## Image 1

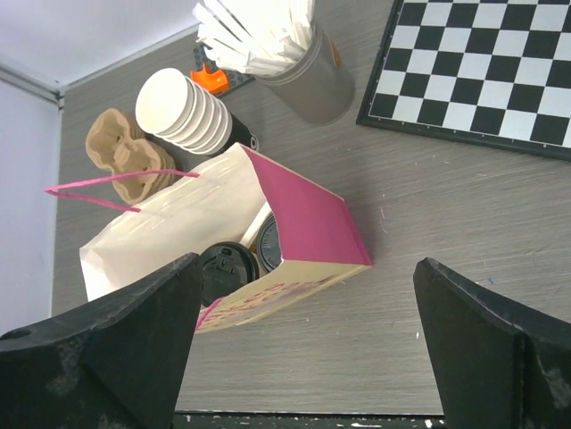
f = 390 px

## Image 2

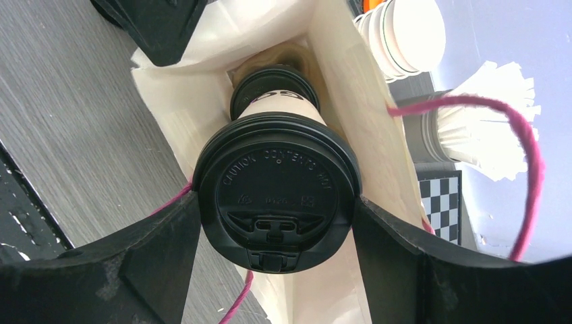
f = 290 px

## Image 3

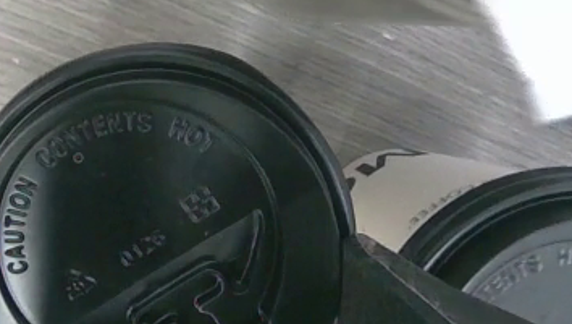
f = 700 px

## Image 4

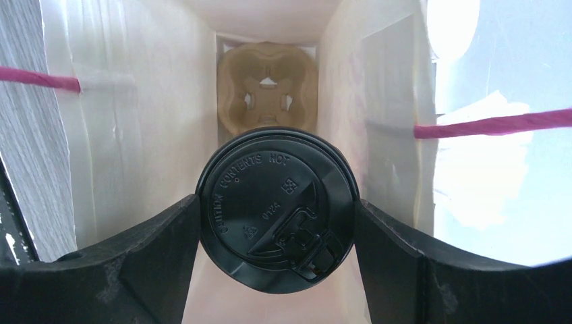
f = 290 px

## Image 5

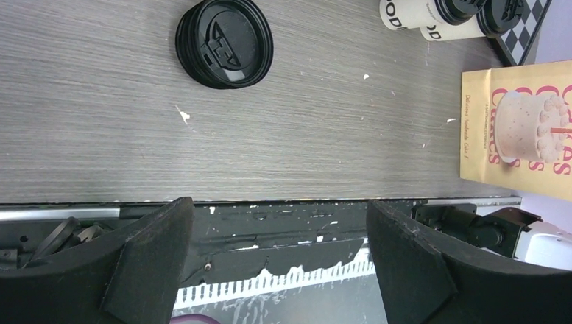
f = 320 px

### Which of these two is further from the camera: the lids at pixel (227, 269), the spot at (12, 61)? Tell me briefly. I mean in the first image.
The spot at (12, 61) is deeper.

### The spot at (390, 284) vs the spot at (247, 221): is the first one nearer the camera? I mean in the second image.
Yes

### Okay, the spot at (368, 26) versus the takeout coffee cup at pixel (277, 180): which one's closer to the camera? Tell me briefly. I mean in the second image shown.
Going with the takeout coffee cup at pixel (277, 180).

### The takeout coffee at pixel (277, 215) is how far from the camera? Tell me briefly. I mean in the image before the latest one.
0.142 m or so.

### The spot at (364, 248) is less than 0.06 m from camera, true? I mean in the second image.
No

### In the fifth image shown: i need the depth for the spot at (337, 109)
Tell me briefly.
Looks like 0.471 m.

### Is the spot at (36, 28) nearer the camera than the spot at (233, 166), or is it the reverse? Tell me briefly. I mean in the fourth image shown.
I'd say the spot at (233, 166).

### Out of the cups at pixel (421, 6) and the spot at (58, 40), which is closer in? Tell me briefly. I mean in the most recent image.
the spot at (58, 40)

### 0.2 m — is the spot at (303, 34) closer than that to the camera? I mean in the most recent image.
No

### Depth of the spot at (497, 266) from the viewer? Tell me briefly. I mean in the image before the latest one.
Close to 0.062 m.

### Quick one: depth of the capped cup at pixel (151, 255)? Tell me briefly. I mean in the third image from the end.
Estimated at 0.138 m.

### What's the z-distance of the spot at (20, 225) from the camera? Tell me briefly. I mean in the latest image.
Roughly 0.294 m.

